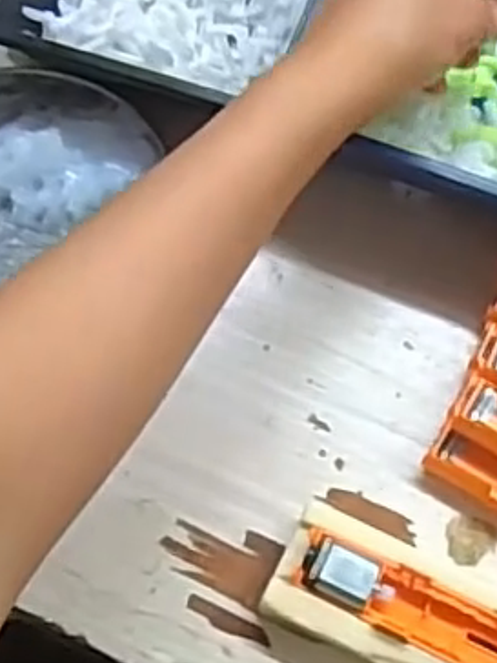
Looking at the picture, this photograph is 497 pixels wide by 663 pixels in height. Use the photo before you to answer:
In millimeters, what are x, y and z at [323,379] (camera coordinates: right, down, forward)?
(32, 20, 439)

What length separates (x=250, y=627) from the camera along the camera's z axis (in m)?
0.400

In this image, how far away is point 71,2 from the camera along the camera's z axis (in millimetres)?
479

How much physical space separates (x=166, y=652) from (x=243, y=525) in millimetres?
56

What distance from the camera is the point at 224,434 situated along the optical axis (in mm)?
431

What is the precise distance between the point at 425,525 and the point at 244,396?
0.296ft

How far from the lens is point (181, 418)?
433 millimetres

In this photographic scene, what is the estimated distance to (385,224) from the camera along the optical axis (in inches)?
24.99

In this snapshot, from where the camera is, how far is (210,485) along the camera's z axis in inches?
16.65

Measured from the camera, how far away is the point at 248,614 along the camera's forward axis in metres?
0.402

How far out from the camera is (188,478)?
42.4 cm

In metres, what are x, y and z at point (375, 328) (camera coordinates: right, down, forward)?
(0.055, -0.001, 0.450)

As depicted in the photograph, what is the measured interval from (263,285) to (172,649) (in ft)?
0.514

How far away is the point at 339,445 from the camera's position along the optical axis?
0.428 m

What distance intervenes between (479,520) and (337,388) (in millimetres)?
78

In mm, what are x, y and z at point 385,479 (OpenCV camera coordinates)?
(56, 60, 423)

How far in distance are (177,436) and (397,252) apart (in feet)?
0.846
